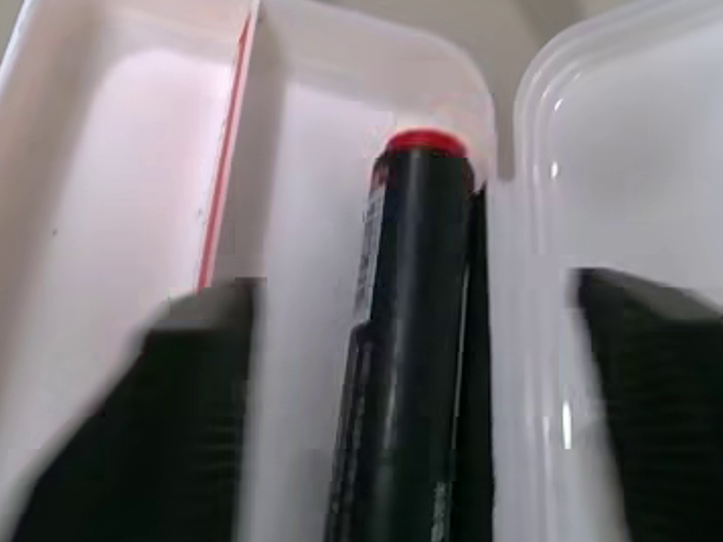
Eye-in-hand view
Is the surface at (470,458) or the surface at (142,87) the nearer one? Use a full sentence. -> For the surface at (470,458) versus the surface at (142,87), closer to the camera is the surface at (470,458).
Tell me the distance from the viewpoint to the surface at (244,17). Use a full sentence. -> Along the camera's viewing axis, the surface at (244,17) is 16.1 centimetres out.
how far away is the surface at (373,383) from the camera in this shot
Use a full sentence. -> The distance between the lens and the surface at (373,383) is 12.5 centimetres.
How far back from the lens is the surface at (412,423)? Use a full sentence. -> From the lens, the surface at (412,423) is about 12.1 centimetres away.
